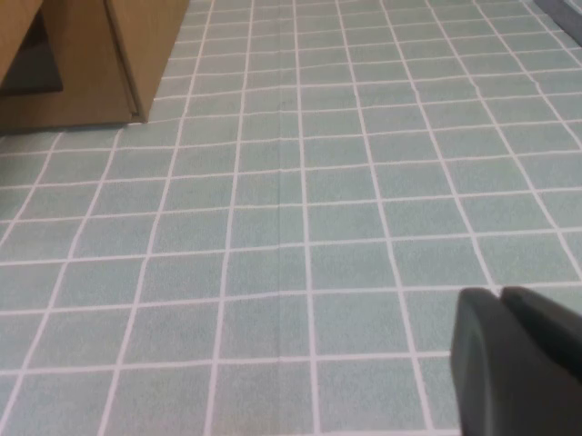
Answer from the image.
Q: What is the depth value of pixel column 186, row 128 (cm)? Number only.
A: 42.3
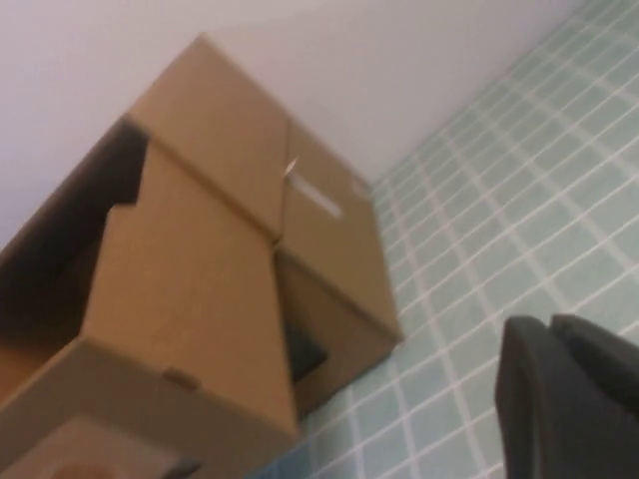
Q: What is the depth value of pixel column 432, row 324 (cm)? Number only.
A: 47.8
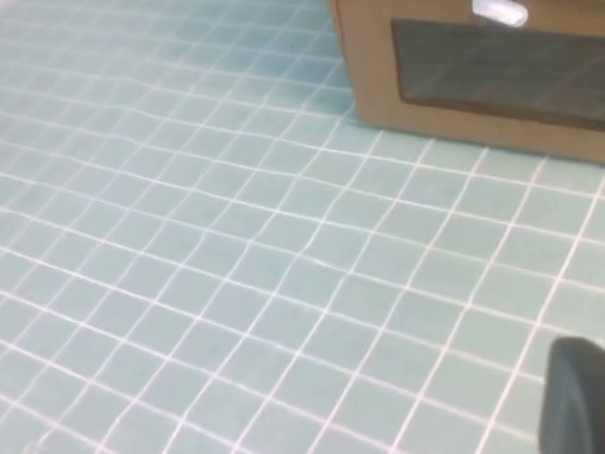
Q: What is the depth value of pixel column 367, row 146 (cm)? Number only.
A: 65.6
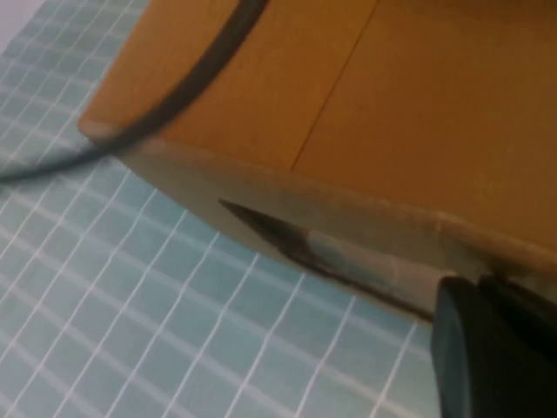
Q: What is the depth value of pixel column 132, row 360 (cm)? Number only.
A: 44.4
